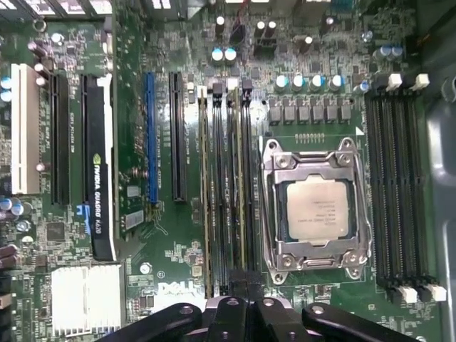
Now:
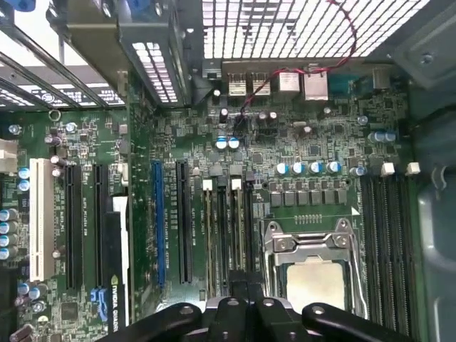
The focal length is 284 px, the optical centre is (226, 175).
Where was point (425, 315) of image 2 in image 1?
[432, 239]
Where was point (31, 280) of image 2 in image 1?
[13, 192]
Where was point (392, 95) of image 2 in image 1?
[400, 10]
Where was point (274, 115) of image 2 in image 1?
[273, 25]
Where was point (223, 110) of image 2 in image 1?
[219, 19]
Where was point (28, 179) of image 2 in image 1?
[10, 89]
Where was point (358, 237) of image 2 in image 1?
[363, 158]
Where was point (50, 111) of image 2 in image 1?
[34, 20]
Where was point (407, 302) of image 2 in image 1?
[414, 226]
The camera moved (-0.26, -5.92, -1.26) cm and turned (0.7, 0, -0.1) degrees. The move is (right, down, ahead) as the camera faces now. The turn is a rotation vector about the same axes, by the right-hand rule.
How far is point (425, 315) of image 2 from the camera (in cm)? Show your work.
In image 1: (432, 239)
Lens distortion: small
With the camera's turn undone = (432, 239) rotated by (-0.7, 0, 0.1) degrees = (432, 243)
Parallax in y = 243 − 315 = -72 px
Pixels from centre = 243 − 175 = 68 px
Depth = (focal length × move down − pixels from centre × move ahead) ÷ parallax = (284 × (-5.92) − 68 × (-1.26)) ÷ (-72) = (-1681.28 − (-85.68)) ÷ (-72) = -1595.6 ÷ (-72) = 22.2 cm
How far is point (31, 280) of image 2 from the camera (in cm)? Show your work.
In image 1: (13, 192)
Lens distortion: small
With the camera's turn undone = (13, 192) rotated by (-0.7, 0, 0.1) degrees = (13, 195)
Parallax in y = 195 − 280 = -85 px
Pixels from centre = 195 − 175 = 20 px
Depth = (focal length × move down − pixels from centre × move ahead) ÷ parallax = (284 × (-5.92) − 20 × (-1.26)) ÷ (-85) = (-1681.28 − (-25.2)) ÷ (-85) = -1656.08 ÷ (-85) = 19.5 cm
